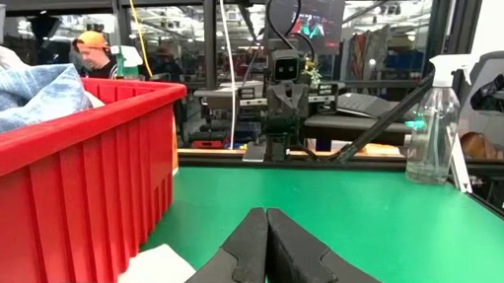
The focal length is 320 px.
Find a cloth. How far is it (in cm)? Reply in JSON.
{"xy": [13, 96], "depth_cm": 41.9}
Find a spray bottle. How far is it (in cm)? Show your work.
Location: (434, 123)
Endpoints: (418, 182), (452, 55)
Size in the image = √((452 - 418)² + (182 - 55)²) = 131 px
Real size ≈ 25.8 cm
Depth = focal length · real size / size in the image = 320 · 25.8 / 131 = 63.0 cm
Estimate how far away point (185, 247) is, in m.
0.436
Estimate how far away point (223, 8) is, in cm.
116.7
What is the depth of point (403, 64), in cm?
341.8
